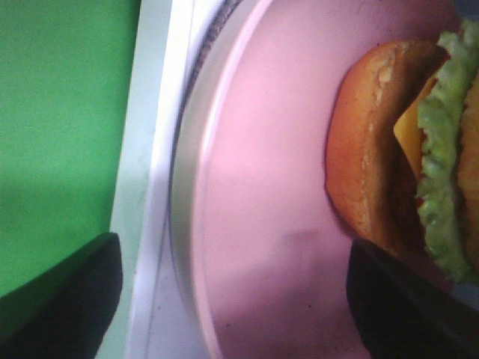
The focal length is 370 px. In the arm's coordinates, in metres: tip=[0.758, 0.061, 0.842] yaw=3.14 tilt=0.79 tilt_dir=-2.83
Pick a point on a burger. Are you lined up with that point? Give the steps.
Burger: at (408, 149)
Where the gripper would land if it went straight down: (215, 252)
Offset right in the image ≈ 0.049 m
Offset up in the image ≈ 0.035 m
Image right, in the arm's axes = (cos(yaw), sin(yaw)) = (cos(3.14), sin(3.14)) = (-1.000, 0.002)
Image up, in the arm's axes = (-sin(yaw), cos(yaw)) = (-0.002, -1.000)
Move = offset right × image right + offset up × image up = 0.049 × (-1.000, 0.002) + 0.035 × (-0.002, -1.000) = (-0.049, -0.035) m
Target = tip + move = (0.758, 0.061) + (-0.049, -0.035) = (0.709, 0.026) m
Distance to move = √((-0.049)² + (-0.035)²) = 0.060 m
Lined up (within 0.02 m)? 0.060 ≥ 0.02, so no
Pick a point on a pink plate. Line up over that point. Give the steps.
Pink plate: at (262, 210)
Where the gripper would land if it went straight down: (215, 252)
Offset right in the image ≈ 0.023 m
Offset up in the image ≈ 0.010 m
Image right, in the arm's axes = (cos(yaw), sin(yaw)) = (cos(3.14), sin(3.14)) = (-1.000, 0.002)
Image up, in the arm's axes = (-sin(yaw), cos(yaw)) = (-0.002, -1.000)
Move = offset right × image right + offset up × image up = 0.023 × (-1.000, 0.002) + 0.010 × (-0.002, -1.000) = (-0.023, -0.010) m
Target = tip + move = (0.758, 0.061) + (-0.023, -0.010) = (0.735, 0.051) m
Distance to move = √((-0.023)² + (-0.010)²) = 0.025 m
Lined up already (within 0.02 m)? 0.025 ≥ 0.02, so no
